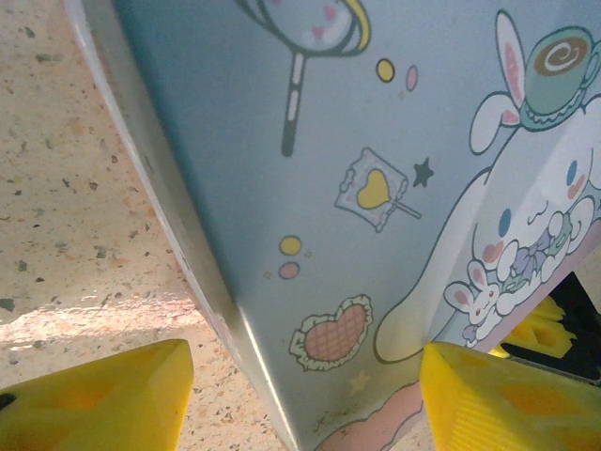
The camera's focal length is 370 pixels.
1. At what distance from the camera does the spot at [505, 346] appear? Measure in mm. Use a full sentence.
The spot at [505, 346] appears at a camera distance of 144 mm.
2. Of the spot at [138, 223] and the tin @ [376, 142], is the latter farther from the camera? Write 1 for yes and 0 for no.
0
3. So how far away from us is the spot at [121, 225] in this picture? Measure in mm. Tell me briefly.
The spot at [121, 225] is at a depth of 113 mm.
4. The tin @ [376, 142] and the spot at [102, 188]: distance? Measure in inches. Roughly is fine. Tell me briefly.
The tin @ [376, 142] and the spot at [102, 188] are 3 in apart.
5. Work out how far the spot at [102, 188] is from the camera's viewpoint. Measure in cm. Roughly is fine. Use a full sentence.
In this image, the depth of the spot at [102, 188] is roughly 11 cm.
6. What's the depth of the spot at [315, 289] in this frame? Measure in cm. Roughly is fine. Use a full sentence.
In this image, the depth of the spot at [315, 289] is roughly 6 cm.
